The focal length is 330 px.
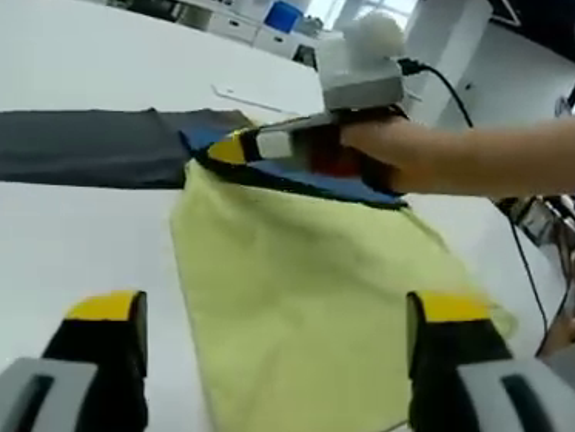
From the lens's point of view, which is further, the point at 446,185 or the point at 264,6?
the point at 264,6

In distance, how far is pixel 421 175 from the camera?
0.796 feet

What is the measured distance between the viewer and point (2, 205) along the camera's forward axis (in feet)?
0.54

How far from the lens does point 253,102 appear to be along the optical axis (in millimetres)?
563

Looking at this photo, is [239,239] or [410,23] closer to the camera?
[239,239]

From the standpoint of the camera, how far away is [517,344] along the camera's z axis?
0.31 m

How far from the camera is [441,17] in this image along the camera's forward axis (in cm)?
363.1

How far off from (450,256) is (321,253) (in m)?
0.23

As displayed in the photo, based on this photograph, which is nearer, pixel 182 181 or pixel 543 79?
pixel 182 181

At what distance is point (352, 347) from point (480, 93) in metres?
5.40

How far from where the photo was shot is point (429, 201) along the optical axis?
56.0cm

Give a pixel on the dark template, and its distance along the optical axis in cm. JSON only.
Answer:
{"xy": [19, 147], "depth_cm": 20.9}

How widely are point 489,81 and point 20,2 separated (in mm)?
5566

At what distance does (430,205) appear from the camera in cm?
54.7

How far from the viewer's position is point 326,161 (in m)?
0.28

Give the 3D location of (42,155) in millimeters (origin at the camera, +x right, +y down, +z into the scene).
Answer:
(-212, -43, 219)

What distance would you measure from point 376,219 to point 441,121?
5.17 m

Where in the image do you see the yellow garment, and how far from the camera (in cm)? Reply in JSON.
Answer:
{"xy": [298, 306], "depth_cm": 23.8}

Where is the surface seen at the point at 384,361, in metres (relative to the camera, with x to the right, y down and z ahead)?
(0.074, 0.115, 0.226)
